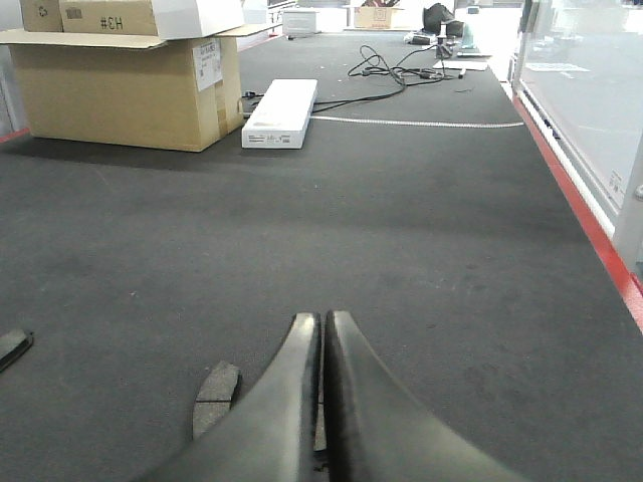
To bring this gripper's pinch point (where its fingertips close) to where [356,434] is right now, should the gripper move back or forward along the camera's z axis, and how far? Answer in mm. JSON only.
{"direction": "back", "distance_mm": 50}

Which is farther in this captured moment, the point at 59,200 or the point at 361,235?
the point at 59,200

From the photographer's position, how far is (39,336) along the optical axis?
0.56 metres

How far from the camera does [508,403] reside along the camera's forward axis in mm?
468

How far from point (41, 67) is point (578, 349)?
1.17m

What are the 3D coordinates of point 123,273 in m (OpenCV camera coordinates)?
(-0.266, 0.066, 0.675)

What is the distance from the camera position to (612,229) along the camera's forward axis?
0.76m

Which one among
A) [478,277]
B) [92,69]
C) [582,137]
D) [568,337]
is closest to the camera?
[568,337]

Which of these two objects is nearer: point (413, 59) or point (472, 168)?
point (472, 168)

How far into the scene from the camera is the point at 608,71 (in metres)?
0.88

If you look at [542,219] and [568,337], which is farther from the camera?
[542,219]

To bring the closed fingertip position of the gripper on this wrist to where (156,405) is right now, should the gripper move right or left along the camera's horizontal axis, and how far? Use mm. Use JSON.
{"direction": "left", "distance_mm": 154}

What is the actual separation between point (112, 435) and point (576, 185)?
0.86m

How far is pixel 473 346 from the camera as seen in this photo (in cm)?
53.9

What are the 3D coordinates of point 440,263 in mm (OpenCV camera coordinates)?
(167, 54, 691)

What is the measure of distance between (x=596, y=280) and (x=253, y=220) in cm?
50.2

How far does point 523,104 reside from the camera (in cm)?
146.4

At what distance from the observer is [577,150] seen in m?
1.02

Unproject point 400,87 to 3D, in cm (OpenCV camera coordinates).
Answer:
(27.7, -47.5, 172.5)

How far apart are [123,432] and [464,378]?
323mm

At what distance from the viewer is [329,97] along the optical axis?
5.266ft

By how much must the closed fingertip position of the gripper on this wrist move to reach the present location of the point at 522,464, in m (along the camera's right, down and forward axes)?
(0.165, 0.166, 0.289)

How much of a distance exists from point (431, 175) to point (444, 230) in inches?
9.34

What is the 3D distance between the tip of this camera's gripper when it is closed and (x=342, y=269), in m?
0.56

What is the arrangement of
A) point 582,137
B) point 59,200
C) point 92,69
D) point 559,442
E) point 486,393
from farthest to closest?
point 92,69, point 582,137, point 59,200, point 486,393, point 559,442

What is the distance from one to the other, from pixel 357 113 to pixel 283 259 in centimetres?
81.7

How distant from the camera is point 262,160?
1.07m
